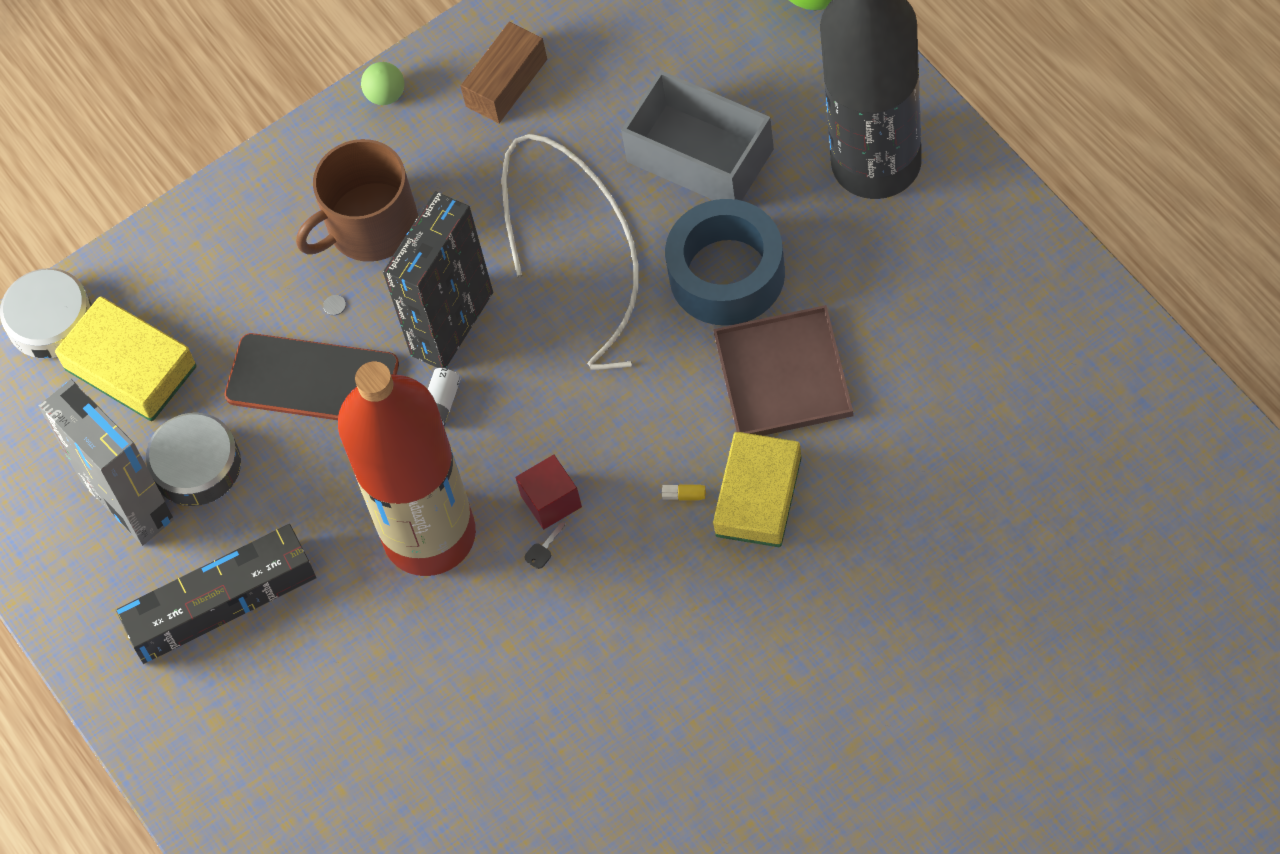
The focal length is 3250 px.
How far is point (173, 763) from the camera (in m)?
2.935
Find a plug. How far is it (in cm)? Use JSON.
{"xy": [684, 492], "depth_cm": 299.4}
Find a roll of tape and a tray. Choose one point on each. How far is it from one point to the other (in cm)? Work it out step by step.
Roll of tape: at (714, 229), depth ≈ 310.6 cm
Tray: at (783, 372), depth ≈ 305.3 cm
Difference across the image ≈ 15.2 cm
Depth difference = 310.6 − 305.3 = 5.3 cm
Total distance = √(difference across the image² + depth difference²) = √(15.2² + 5.3²) = 16.1 cm
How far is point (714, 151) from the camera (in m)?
3.170
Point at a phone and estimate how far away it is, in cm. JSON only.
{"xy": [297, 374], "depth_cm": 309.5}
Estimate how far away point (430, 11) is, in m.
4.266
